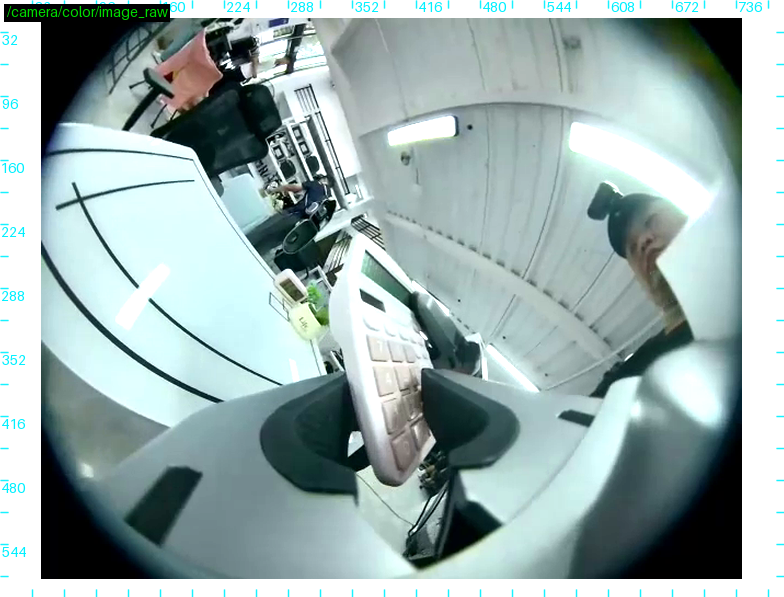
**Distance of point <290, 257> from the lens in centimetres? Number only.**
190

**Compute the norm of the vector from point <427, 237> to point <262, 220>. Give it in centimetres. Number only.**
265

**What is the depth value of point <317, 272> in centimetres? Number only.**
377

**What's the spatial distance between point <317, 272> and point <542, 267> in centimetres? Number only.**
415

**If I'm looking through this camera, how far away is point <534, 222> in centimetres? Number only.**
130

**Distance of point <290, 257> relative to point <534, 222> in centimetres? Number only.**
283

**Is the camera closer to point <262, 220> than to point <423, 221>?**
Yes

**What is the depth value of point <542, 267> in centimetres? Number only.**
147

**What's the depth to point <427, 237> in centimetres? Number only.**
303

